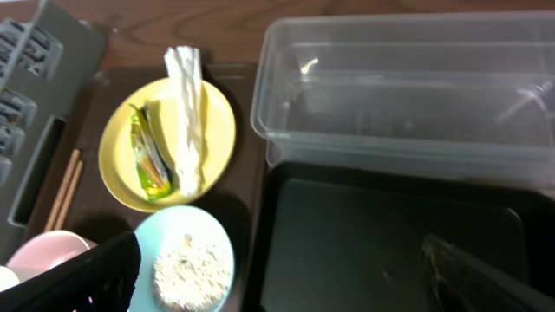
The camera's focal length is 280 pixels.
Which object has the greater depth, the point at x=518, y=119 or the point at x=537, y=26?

point at x=518, y=119

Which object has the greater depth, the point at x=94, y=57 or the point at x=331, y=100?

point at x=94, y=57

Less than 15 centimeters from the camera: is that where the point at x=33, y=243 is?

No

